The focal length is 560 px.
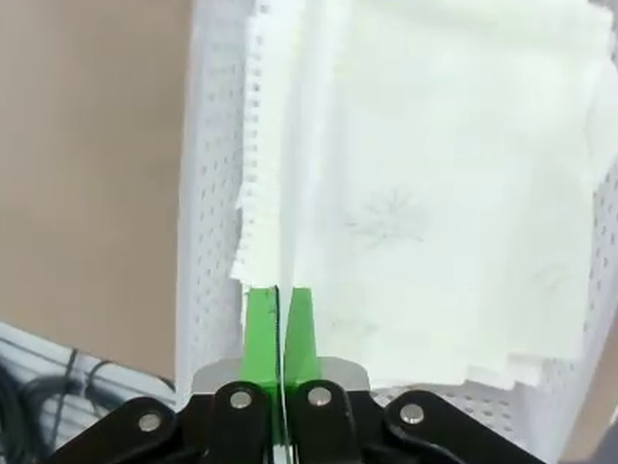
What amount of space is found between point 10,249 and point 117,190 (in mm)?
118

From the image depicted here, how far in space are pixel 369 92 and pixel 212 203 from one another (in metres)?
0.099

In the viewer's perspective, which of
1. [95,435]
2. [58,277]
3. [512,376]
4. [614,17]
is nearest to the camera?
[95,435]

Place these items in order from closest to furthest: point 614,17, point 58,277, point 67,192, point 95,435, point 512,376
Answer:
point 95,435 → point 614,17 → point 512,376 → point 67,192 → point 58,277

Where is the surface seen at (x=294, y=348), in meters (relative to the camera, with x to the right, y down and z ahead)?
(-0.003, 0.027, 0.130)

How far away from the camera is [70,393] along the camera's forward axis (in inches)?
24.16

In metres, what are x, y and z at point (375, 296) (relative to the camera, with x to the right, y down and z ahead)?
(0.038, 0.037, 0.323)

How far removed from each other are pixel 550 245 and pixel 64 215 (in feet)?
1.025

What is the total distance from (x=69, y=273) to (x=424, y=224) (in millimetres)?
254

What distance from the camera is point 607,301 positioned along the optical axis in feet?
0.787

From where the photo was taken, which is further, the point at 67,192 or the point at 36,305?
the point at 36,305

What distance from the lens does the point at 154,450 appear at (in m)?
0.096

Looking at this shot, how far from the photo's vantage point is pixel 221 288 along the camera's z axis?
1.061 feet

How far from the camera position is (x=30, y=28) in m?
0.332

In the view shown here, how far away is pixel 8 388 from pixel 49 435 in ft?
0.267

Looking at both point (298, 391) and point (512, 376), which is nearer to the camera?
point (298, 391)

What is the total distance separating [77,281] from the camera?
15.28 inches

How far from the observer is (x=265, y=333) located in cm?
13.4

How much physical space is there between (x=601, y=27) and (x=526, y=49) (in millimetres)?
43

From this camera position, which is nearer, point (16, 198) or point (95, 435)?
point (95, 435)

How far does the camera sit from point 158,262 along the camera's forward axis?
0.368 m

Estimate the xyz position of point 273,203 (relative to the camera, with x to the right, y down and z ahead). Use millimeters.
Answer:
(-20, -16, 313)

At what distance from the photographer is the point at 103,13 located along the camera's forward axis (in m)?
0.319
